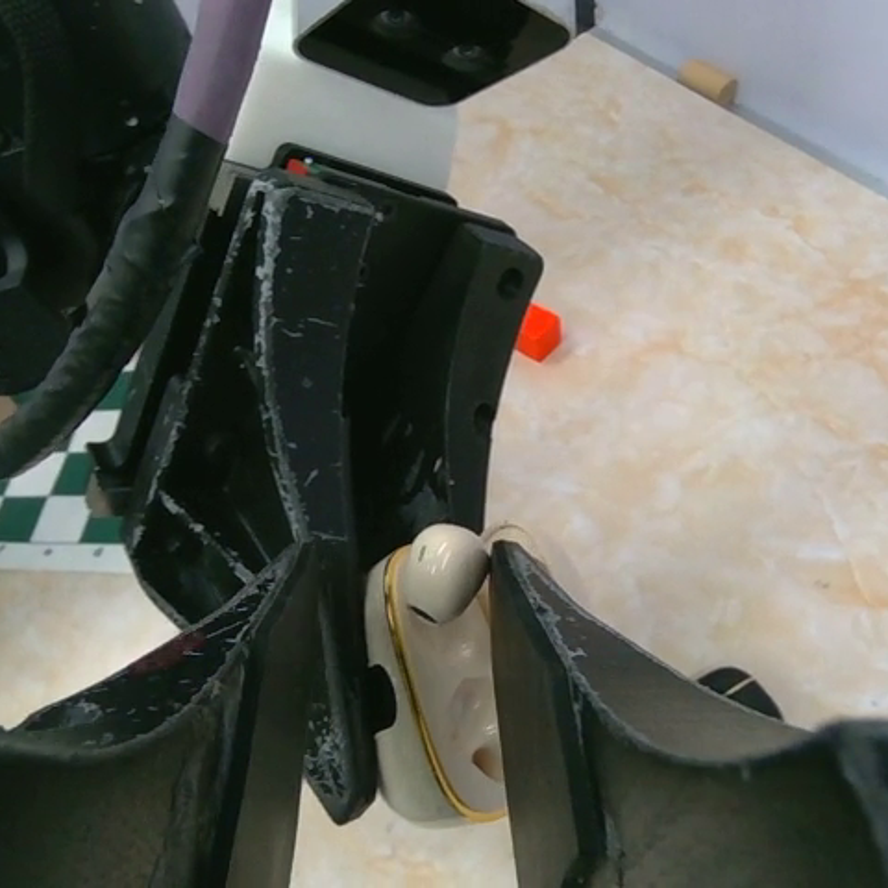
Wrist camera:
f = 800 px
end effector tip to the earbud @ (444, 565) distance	0.8 cm
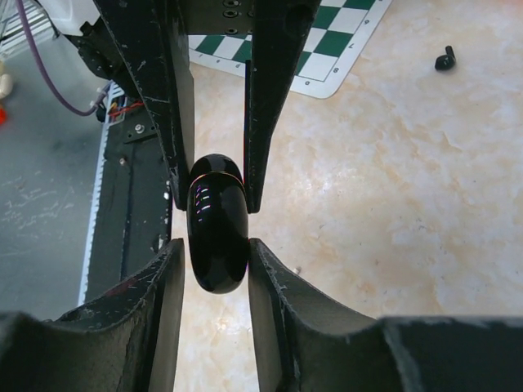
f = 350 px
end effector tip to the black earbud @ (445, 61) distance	34.4 cm
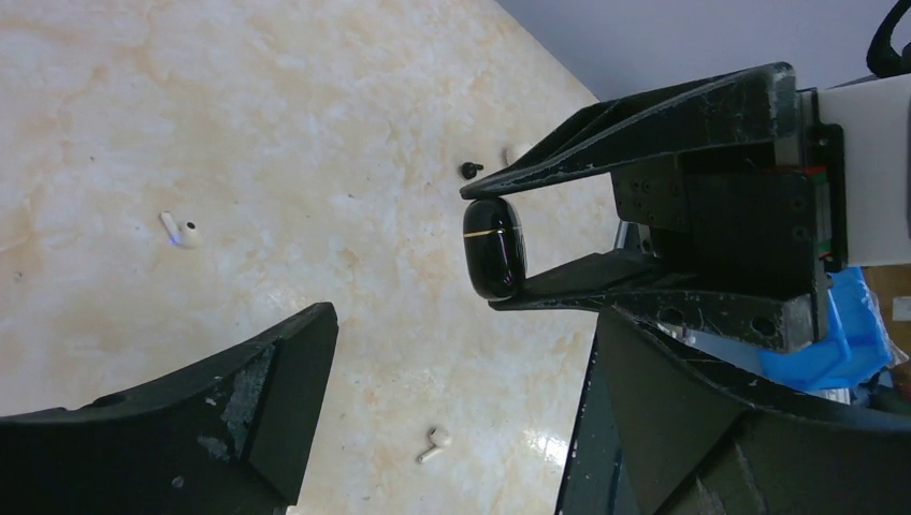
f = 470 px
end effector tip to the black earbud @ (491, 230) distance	4.9 cm
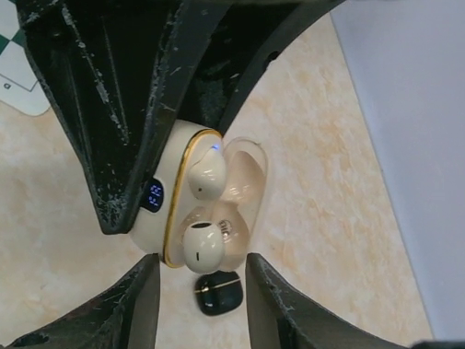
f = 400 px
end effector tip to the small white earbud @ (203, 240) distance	1.7 cm
